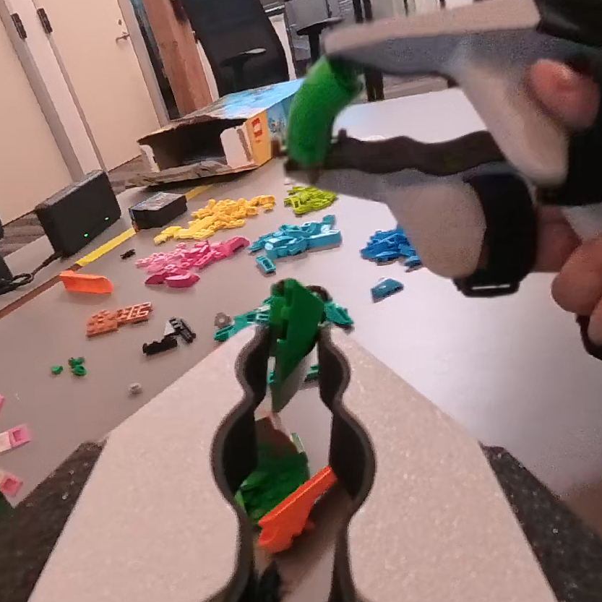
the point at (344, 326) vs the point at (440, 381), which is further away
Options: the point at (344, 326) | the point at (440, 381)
the point at (344, 326)
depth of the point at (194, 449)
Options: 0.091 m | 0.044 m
0.091 m
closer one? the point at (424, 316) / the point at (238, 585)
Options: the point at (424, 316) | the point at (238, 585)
the point at (238, 585)
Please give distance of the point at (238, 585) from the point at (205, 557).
0.006 m
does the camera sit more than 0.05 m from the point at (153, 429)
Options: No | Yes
Yes
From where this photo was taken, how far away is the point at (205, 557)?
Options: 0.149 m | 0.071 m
0.071 m
